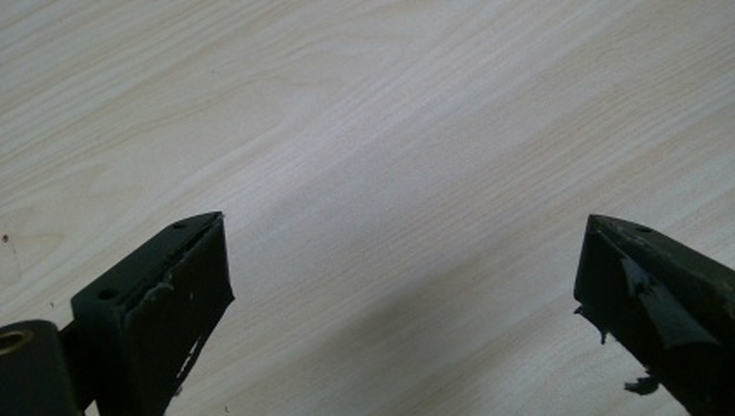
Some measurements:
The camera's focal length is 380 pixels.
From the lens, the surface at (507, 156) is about 6 inches away.
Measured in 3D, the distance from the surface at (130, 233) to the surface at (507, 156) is 7 inches.
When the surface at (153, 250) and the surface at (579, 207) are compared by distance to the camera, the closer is the surface at (153, 250).
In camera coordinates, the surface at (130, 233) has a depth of 7 inches.
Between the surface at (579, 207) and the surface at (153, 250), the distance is 6 inches.
